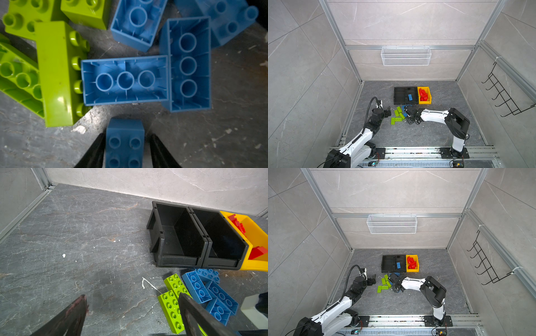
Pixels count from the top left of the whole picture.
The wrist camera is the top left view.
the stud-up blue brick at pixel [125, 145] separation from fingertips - 0.019 m
